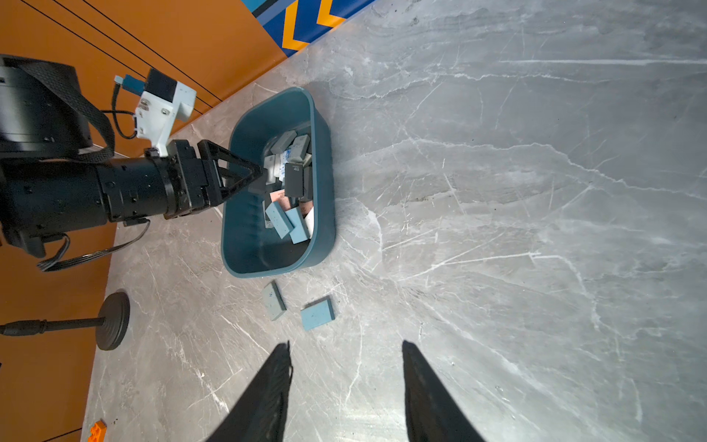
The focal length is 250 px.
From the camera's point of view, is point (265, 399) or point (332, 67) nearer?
point (265, 399)

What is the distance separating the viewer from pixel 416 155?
12.42 inches

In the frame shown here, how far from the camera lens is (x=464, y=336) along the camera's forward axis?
0.25 m

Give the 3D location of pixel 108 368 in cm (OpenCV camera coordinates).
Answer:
(-51.6, 31.0, 53.8)

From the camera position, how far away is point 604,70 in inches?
9.60

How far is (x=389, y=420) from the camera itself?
264 millimetres

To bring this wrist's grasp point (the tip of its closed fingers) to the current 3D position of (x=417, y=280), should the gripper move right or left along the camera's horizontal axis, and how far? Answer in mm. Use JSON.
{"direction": "right", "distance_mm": 81}

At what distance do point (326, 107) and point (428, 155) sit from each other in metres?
0.19

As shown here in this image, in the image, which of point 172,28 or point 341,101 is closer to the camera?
point 341,101

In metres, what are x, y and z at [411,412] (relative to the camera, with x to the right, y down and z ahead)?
(0.022, 0.061, 0.083)

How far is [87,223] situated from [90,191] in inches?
1.01

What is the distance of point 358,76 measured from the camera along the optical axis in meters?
0.39

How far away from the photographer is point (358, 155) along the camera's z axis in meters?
0.36

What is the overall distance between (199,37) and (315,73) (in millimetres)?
234

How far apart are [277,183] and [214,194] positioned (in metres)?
0.16

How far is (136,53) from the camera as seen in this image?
47.2 cm

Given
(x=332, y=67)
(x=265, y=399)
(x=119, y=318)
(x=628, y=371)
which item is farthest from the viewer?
(x=119, y=318)

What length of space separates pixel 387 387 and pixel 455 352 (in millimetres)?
83

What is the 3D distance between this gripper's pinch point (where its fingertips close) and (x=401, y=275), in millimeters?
208

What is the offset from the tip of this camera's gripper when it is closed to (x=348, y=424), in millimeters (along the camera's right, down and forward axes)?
(3, 171, 187)

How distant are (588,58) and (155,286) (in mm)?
759

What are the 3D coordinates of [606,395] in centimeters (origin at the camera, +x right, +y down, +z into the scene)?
(20.8, 13.3, 19.7)

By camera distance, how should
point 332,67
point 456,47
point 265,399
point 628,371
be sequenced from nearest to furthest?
point 265,399, point 628,371, point 456,47, point 332,67

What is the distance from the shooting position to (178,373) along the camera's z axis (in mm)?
432

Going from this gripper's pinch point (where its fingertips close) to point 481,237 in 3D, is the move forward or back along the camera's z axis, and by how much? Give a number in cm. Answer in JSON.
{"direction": "forward", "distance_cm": 16.7}

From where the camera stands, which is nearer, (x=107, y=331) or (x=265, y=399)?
(x=265, y=399)

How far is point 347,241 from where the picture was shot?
13.18 inches
